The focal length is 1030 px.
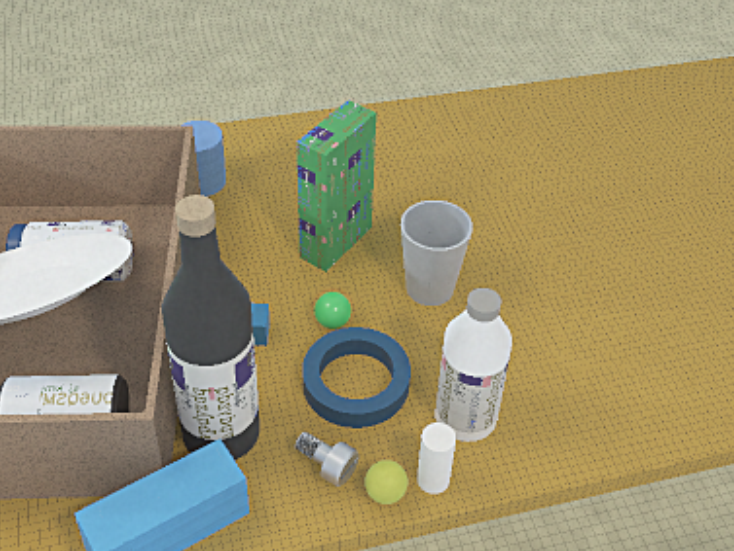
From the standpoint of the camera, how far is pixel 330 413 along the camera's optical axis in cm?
102.7

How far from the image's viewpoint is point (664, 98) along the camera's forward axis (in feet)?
4.68

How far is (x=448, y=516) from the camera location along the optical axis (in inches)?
38.32

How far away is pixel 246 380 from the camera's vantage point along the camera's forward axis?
3.072ft

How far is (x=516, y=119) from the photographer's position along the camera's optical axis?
1.38 metres

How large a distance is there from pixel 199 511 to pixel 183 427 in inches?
3.85

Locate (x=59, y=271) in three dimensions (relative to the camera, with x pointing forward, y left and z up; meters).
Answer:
(1.050, 0.311, 0.004)

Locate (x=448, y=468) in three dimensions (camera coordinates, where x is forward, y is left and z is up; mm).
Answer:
(963, -76, -178)

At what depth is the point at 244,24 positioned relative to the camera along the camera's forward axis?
2.89 m

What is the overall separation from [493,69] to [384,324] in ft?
5.87

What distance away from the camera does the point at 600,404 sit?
3.483 feet

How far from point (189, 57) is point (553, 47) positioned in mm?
1014

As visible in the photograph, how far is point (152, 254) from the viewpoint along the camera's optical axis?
1.19m

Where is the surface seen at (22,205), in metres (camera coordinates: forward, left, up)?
(1.233, 0.411, 0.084)

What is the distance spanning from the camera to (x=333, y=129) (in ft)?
3.54
